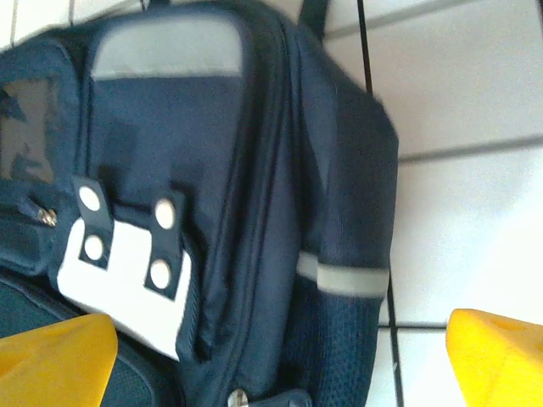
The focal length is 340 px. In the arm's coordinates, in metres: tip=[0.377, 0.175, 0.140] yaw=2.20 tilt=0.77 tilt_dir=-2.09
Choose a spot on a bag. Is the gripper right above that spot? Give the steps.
Bag: at (198, 170)
Where the gripper would land: (332, 311)
Offset right in the image ≈ -0.060 m
Offset up in the image ≈ 0.071 m
Image right, in the arm's axes = (cos(yaw), sin(yaw)) = (cos(2.20), sin(2.20)) = (-0.589, 0.808)
Image up, in the arm's axes = (-sin(yaw), cos(yaw)) = (-0.808, -0.589)
Move = offset right × image right + offset up × image up = -0.060 × (-0.589, 0.808) + 0.071 × (-0.808, -0.589) = (-0.022, -0.090) m
Goal = tip + move = (0.377, 0.175) + (-0.022, -0.090) = (0.355, 0.085) m
Distance to move = √((-0.022)² + (-0.090)²) = 0.093 m
Lined up (within 0.02 m)? 0.093 ≥ 0.02, so no
